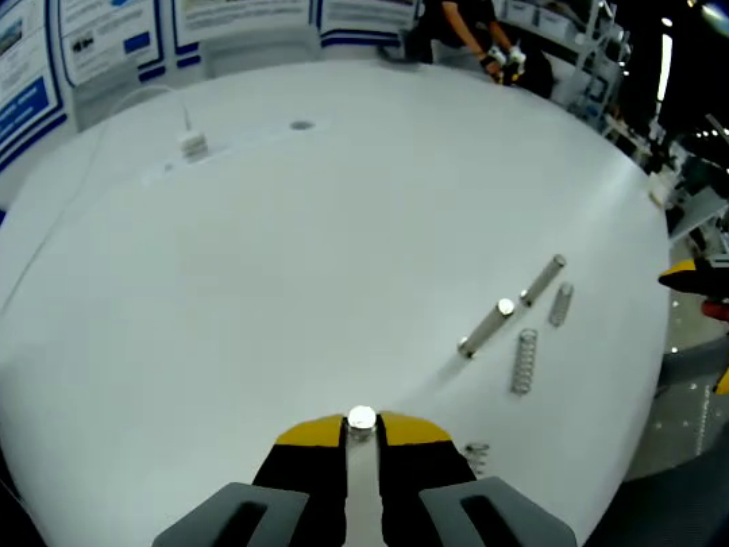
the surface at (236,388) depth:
161 millimeters
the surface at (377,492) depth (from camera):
132 millimeters
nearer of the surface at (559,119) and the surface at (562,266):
the surface at (562,266)
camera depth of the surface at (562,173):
449 millimeters
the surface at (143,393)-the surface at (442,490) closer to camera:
the surface at (442,490)
